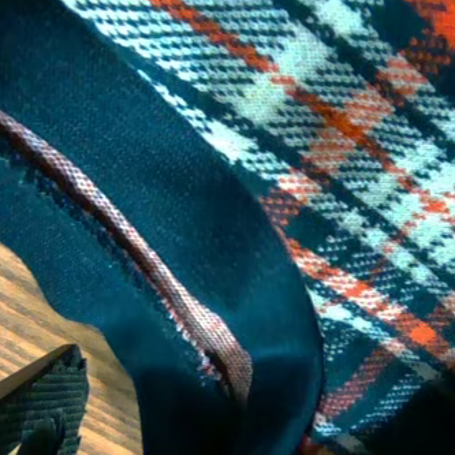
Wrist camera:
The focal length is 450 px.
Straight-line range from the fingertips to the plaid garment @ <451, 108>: 63 millimeters.
